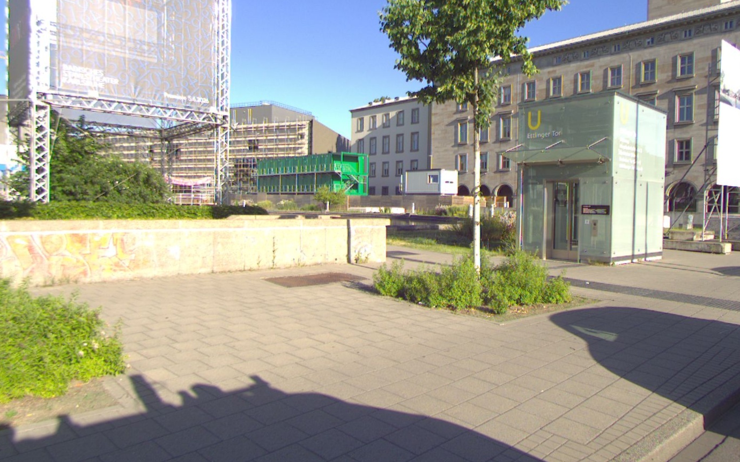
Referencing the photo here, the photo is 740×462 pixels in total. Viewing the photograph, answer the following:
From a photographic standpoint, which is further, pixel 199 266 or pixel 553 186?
pixel 553 186

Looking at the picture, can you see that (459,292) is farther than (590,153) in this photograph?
No

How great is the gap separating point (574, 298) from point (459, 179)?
67.3 m

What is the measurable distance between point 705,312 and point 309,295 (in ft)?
18.0

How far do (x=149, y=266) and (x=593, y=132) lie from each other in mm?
10839

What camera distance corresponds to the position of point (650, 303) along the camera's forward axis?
25.6 feet

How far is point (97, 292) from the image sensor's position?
7.39m

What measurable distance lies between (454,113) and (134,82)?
2501 inches

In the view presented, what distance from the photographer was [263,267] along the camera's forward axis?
10.2 meters

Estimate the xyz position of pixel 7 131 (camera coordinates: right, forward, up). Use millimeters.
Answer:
(-11453, 16992, 3060)

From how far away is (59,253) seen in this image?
799 cm

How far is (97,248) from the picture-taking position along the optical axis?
832 centimetres

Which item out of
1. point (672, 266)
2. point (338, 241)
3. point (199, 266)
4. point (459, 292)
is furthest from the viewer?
point (672, 266)

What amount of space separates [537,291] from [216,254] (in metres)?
5.52

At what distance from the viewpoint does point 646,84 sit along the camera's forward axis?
54.7 meters

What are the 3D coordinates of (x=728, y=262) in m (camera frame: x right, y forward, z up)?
(9.54, 13.97, -0.81)

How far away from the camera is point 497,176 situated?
6936cm

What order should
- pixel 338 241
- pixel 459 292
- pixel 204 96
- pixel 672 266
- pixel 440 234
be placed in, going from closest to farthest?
pixel 459 292
pixel 338 241
pixel 672 266
pixel 204 96
pixel 440 234

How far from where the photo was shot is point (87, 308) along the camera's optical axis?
6363 millimetres

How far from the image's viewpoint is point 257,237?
10092 millimetres

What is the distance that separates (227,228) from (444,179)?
178 ft

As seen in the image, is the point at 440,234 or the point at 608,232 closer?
the point at 608,232

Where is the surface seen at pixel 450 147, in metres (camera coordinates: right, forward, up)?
(11.51, 75.35, 11.49)
